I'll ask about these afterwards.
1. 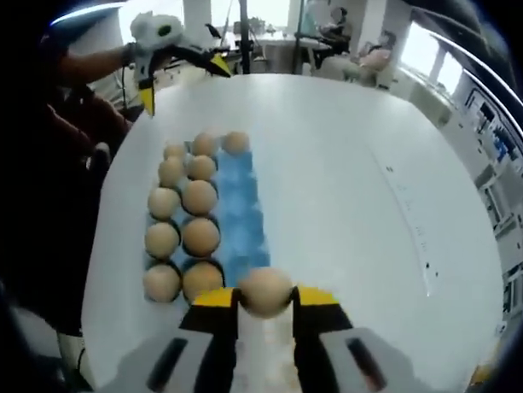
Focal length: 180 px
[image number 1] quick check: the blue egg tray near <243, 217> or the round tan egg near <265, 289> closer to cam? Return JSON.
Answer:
{"answer": "round tan egg"}
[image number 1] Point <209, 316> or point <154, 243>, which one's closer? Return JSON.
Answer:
{"answer": "point <209, 316>"}
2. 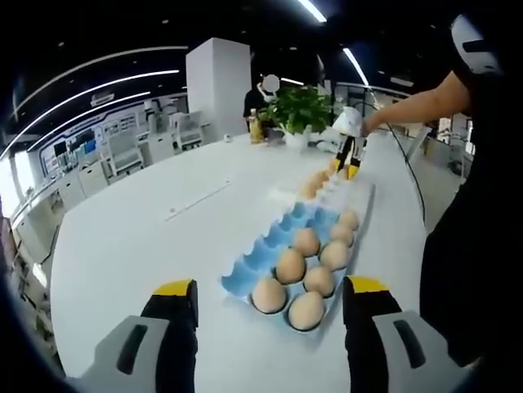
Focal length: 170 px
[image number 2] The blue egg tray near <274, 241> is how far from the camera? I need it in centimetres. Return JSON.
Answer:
{"answer_cm": 28.4}
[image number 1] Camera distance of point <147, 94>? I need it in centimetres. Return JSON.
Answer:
{"answer_cm": 19.3}
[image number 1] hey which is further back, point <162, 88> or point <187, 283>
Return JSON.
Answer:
{"answer": "point <162, 88>"}
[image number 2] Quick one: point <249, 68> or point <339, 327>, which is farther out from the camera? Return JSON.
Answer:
{"answer": "point <249, 68>"}
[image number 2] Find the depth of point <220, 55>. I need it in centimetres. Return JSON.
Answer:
{"answer_cm": 224.6}
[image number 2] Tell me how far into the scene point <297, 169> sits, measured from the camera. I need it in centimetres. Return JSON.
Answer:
{"answer_cm": 61.3}
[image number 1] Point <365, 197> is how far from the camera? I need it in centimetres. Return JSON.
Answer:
{"answer_cm": 25.3}
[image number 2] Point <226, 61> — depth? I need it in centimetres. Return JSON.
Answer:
{"answer_cm": 240.1}
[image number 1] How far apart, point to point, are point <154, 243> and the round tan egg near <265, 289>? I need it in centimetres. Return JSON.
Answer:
{"answer_cm": 12.7}
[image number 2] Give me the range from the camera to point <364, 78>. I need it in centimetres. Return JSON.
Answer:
{"answer_cm": 356.7}
